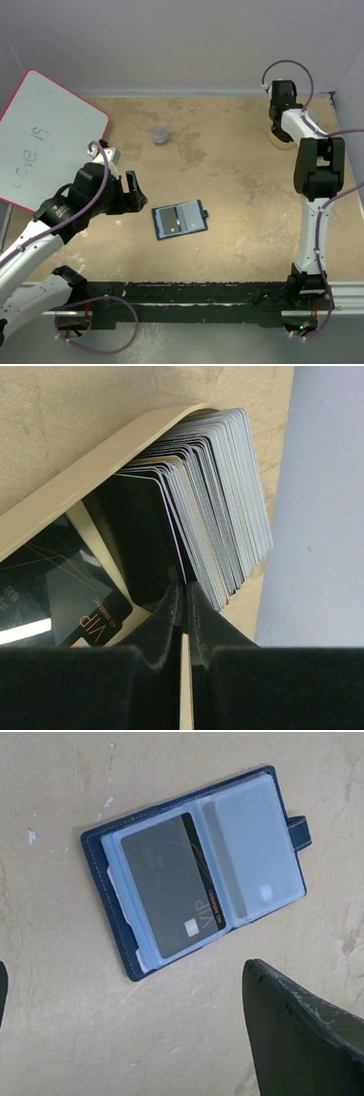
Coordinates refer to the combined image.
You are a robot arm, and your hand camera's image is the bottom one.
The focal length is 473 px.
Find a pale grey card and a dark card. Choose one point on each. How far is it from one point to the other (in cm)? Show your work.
Pale grey card: at (251, 848), depth ≈ 33.4 cm
Dark card: at (169, 888), depth ≈ 31.2 cm
Gap across the image ≈ 6.6 cm
Depth gap = 33.4 - 31.2 = 2.2 cm
Total distance = √(gap across the image² + depth gap²) = √(6.6² + 2.2²) = 7.0 cm
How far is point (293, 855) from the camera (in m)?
0.346
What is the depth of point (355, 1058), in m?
0.073
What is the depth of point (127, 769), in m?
0.306
